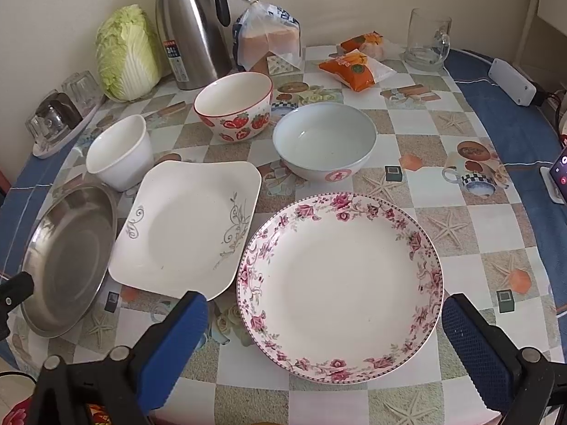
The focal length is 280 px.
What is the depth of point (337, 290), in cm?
25.6
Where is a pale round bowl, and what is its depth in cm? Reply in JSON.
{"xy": [324, 143], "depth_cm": 34.1}
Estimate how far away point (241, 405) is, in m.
0.19
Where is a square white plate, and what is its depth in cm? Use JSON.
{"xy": [187, 227], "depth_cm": 29.9}
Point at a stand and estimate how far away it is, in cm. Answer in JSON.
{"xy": [555, 188], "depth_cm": 30.6}
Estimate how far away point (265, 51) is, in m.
0.43
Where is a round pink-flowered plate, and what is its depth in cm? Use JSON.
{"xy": [340, 285], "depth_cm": 25.9}
